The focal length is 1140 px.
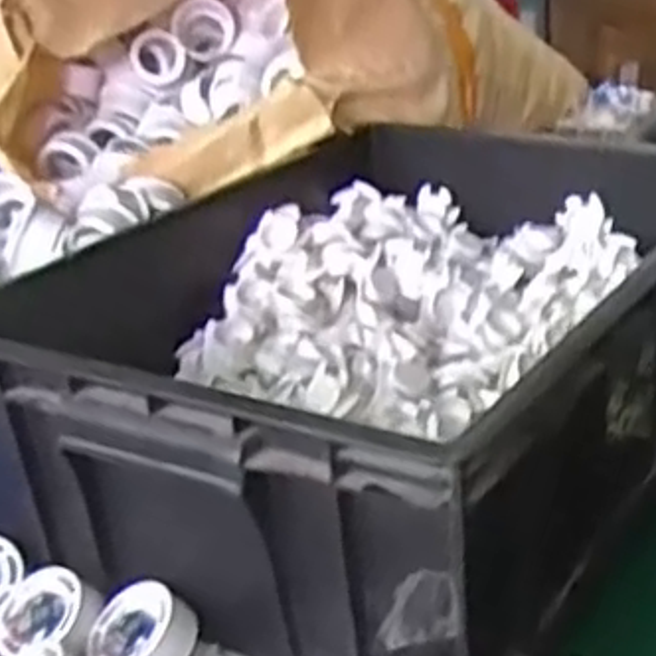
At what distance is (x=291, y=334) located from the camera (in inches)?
30.95

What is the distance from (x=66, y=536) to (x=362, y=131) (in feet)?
1.454

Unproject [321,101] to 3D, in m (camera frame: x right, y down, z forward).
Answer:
(-0.003, -0.169, 0.896)

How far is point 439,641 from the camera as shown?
1.731 feet

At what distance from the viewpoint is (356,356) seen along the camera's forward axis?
2.486 feet

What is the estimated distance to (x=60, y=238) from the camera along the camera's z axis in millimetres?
853

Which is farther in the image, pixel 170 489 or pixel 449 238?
pixel 449 238

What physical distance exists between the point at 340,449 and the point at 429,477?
44 mm

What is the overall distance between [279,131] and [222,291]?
16.6 centimetres

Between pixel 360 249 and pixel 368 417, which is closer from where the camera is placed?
pixel 368 417

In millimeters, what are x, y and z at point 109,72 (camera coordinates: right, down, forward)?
(-195, -229, 1108)

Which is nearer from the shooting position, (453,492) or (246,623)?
(453,492)

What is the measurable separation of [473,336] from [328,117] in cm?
23.1

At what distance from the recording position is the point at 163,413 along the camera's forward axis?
563mm

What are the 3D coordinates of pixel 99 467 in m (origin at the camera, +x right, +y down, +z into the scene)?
(-0.119, 0.074, 0.613)

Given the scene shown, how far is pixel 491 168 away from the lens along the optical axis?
95.1 centimetres

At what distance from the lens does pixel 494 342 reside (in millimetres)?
763

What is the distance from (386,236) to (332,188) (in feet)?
0.227

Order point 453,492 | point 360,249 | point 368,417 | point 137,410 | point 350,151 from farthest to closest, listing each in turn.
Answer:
point 350,151 → point 360,249 → point 368,417 → point 137,410 → point 453,492

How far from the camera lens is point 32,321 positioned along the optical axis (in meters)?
0.741

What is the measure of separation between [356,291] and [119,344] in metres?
0.166

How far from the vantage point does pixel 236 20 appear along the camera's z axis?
1090mm

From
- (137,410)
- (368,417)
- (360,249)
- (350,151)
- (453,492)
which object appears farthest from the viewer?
(350,151)
